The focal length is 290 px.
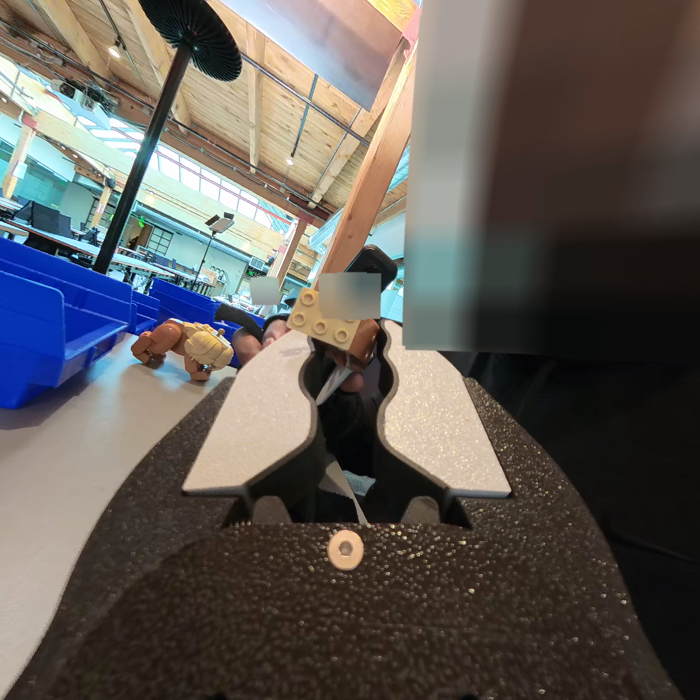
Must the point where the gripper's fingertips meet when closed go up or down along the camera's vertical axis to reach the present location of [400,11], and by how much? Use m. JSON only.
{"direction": "up", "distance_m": 2.023}

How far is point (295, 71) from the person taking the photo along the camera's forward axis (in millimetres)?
3187

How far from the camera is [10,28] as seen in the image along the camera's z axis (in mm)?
3979

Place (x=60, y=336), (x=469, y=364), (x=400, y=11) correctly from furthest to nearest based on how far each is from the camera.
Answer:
1. (x=400, y=11)
2. (x=469, y=364)
3. (x=60, y=336)

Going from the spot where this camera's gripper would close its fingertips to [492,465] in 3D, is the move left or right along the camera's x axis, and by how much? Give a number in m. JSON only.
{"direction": "right", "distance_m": 0.033}

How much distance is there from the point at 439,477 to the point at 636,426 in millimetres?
188

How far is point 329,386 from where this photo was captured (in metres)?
0.223

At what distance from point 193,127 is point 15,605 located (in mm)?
6691

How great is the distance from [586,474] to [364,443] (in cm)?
22.6

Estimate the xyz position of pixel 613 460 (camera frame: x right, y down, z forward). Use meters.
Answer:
(0.156, 0.065, 0.174)

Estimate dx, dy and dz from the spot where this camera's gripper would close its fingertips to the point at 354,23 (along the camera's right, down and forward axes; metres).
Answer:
(0.027, -2.014, 1.680)

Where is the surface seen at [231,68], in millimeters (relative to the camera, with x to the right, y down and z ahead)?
(-524, -1248, 1302)

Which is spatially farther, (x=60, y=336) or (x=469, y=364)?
(x=469, y=364)

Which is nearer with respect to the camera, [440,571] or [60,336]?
[440,571]

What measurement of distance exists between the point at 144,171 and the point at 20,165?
6108 millimetres

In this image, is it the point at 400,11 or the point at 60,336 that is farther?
the point at 400,11

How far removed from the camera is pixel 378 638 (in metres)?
0.040

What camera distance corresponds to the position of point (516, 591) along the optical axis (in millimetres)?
44

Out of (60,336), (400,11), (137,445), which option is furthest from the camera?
(400,11)

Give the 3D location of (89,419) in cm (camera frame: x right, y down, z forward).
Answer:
(-22.5, 6.0, 25.4)

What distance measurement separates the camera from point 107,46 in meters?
4.090

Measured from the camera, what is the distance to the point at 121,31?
368.2 cm

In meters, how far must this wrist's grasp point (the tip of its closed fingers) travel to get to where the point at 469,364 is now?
0.201

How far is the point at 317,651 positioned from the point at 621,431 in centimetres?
21.9

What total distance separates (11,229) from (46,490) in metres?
3.019

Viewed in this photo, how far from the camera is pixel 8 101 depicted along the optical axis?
470.7 cm

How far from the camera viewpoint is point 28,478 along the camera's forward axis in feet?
0.580
